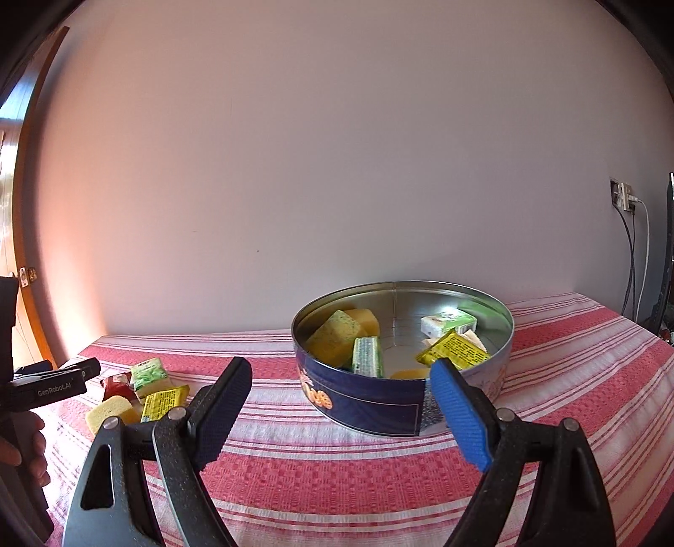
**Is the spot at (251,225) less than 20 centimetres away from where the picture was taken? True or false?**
False.

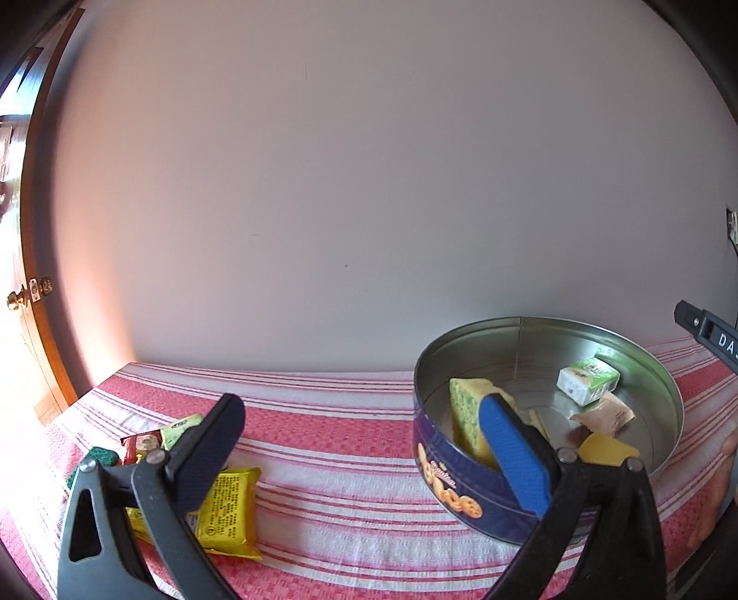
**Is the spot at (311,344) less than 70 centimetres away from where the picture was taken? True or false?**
True.

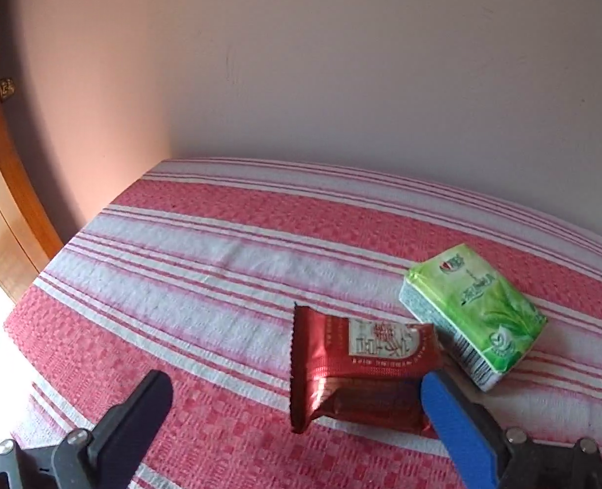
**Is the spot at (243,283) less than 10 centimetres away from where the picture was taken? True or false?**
False.

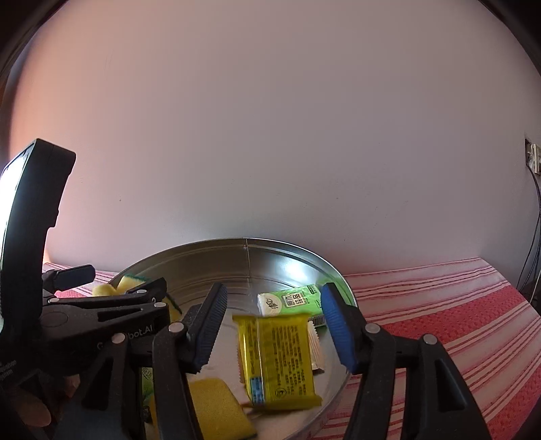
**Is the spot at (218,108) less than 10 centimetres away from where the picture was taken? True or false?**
False.

